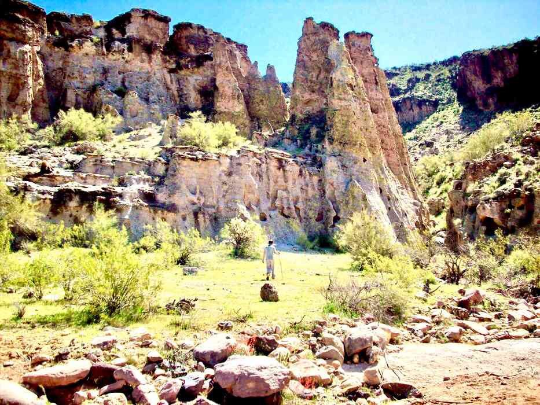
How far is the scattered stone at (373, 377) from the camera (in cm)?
560.5
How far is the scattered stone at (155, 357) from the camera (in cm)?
547.7
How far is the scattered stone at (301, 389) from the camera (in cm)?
507.0
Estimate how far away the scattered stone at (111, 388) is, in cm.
469.5
